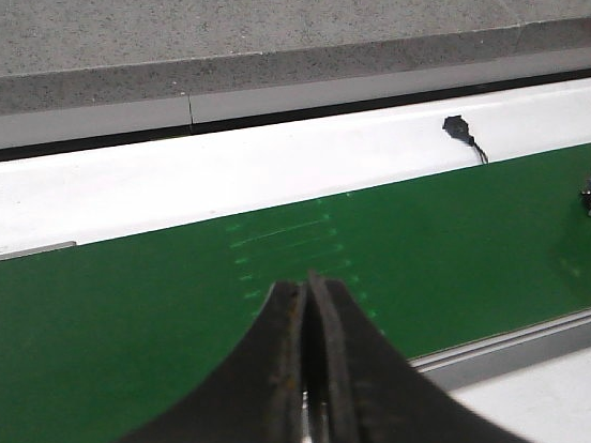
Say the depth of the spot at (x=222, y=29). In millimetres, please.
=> 533 millimetres
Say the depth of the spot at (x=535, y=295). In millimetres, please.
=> 366 millimetres
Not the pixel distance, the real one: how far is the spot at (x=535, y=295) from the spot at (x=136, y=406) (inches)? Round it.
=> 11 inches
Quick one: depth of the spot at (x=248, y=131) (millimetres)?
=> 577 millimetres
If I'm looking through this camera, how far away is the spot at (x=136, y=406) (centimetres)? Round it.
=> 31 centimetres
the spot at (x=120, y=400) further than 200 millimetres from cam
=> yes
